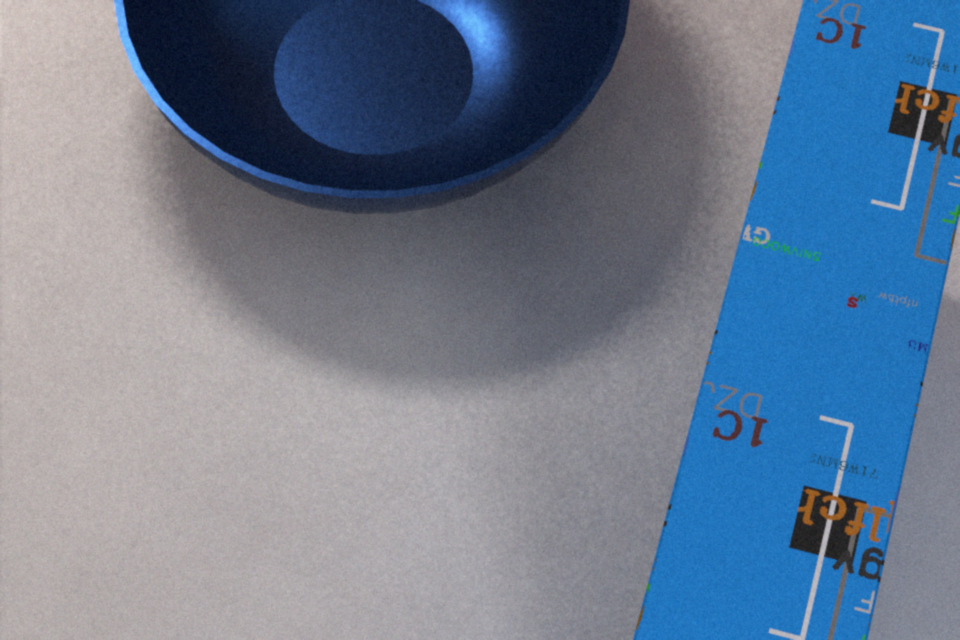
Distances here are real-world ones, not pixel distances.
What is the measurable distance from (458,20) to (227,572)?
0.793 feet

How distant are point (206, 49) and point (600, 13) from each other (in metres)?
0.147

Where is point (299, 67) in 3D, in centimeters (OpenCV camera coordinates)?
(-6.8, -9.5, 98.1)

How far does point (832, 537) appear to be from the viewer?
0.679 meters

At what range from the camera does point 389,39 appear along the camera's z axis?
989 mm

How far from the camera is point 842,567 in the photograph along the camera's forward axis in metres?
0.675

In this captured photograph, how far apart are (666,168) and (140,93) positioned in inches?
7.82

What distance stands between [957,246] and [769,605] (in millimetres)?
319

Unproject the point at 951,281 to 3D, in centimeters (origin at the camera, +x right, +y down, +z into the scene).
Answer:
(17.1, -1.4, 94.7)

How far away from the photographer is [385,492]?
89.7cm

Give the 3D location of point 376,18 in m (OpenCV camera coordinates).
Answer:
(-0.039, -0.115, 0.994)

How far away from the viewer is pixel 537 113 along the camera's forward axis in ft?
3.135

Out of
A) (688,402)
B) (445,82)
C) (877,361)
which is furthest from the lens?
(445,82)

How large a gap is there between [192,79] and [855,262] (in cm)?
32.3

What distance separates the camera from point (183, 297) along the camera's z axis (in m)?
0.934

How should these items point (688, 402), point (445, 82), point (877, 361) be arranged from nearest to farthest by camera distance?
point (877, 361)
point (688, 402)
point (445, 82)

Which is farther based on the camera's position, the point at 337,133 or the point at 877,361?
the point at 337,133

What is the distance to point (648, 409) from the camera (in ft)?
3.008

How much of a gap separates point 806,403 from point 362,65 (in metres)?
0.334

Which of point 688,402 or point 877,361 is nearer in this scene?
point 877,361

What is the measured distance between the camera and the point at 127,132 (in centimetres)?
96.9

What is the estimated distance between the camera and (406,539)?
2.916ft
